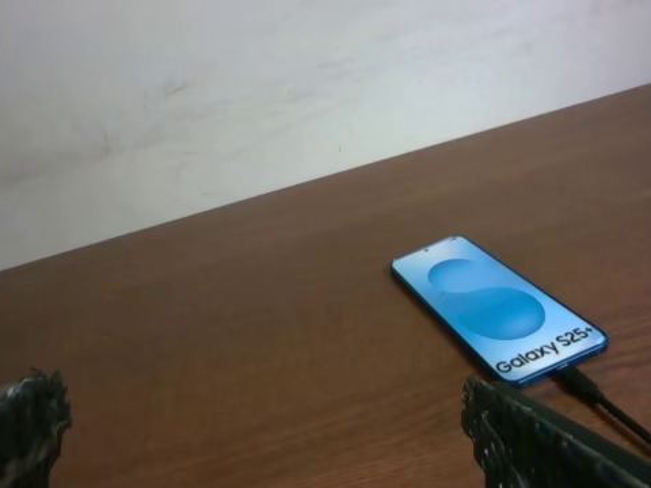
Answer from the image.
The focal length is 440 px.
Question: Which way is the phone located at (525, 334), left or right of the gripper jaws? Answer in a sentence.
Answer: In the photo, the phone located at (525, 334) is found to the right of the gripper.

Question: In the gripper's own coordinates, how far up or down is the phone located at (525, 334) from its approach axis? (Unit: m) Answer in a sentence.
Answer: The gripper's vertical error to the phone located at (525, 334), expressed in its own frame, is 0.111 m down.

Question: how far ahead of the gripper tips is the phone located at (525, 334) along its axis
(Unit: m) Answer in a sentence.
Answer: The axial distance from the jaws to the phone located at (525, 334) is 0.168 m.

